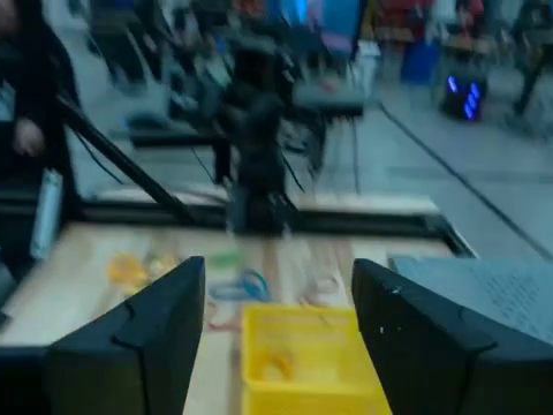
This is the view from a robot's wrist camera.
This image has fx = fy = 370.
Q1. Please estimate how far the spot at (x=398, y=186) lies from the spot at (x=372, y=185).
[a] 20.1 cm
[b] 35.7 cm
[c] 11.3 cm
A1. a

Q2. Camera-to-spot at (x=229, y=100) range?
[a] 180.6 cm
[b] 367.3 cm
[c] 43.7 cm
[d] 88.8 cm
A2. c

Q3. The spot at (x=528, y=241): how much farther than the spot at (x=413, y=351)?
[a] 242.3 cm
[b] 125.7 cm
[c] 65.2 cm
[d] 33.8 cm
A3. a

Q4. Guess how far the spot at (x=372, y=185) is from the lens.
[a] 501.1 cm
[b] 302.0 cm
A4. b

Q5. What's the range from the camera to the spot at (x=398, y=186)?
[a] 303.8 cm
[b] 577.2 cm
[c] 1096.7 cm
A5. a

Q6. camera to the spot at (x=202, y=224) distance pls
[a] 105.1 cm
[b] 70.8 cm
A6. b

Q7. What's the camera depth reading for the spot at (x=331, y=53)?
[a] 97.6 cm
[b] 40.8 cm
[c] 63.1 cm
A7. a

